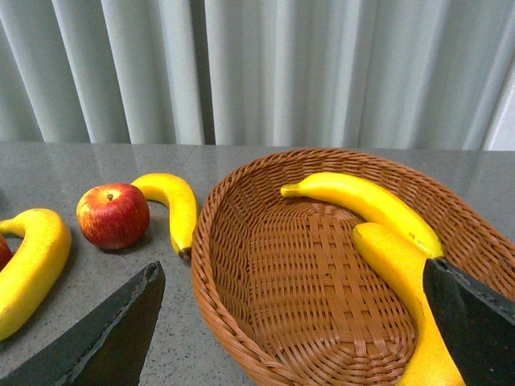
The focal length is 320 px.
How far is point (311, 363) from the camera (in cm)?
22.8
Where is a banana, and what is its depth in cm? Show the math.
Location: (351, 192)
Endpoints: (303, 179), (434, 233)
Size in pixels = √((434 − 303)² + (233 − 179)²) = 142 px
Actual size ≈ 16.1 cm
Distance = focal length × actual size / size in pixels = 320 × 16.1 / 142 = 36.3 cm
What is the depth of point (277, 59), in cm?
56.1
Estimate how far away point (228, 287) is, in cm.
26.4
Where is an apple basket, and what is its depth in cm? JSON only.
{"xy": [290, 299], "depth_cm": 27.9}
